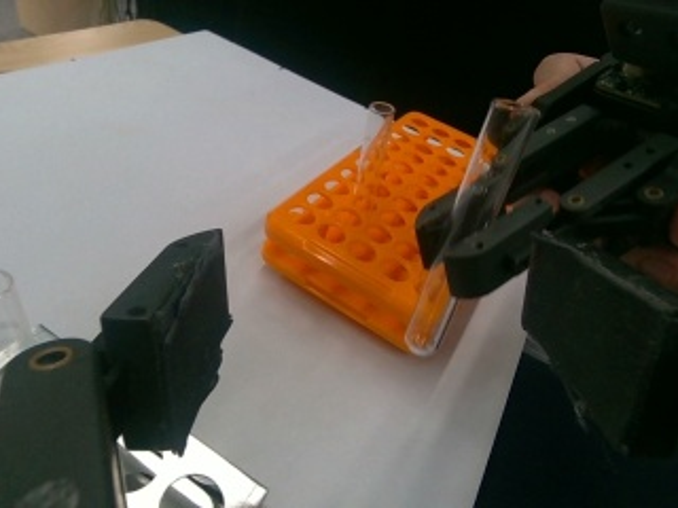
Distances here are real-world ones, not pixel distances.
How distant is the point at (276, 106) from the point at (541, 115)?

355 mm

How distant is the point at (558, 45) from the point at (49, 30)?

1871 mm

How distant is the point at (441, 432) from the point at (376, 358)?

55 mm

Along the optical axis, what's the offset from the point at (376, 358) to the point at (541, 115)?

-95 mm

